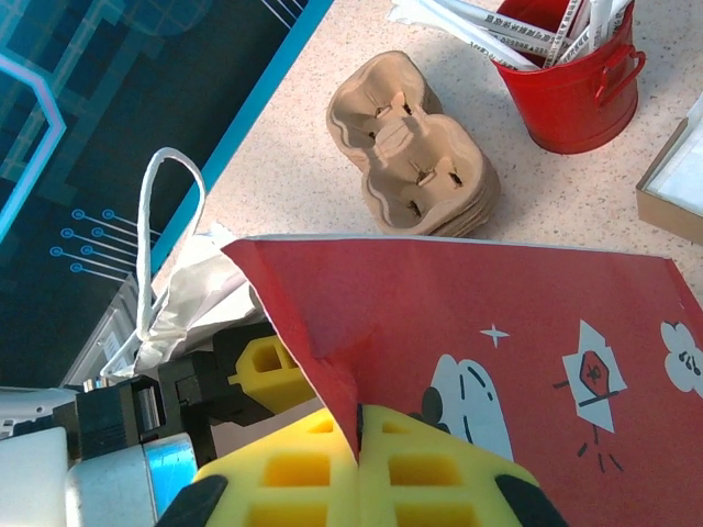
The z-distance from the camera to the spot at (280, 54) is 722 millimeters.
The spot at (483, 198) lies at roughly 349 millimeters from the camera.
The camera sees the spot at (308, 152) at a depth of 597 millimeters.
The distance from the camera to the spot at (323, 358) is 88 millimeters.
Between the spot at (482, 236) and the spot at (565, 52), the nearer to the camera turns out to be the spot at (565, 52).
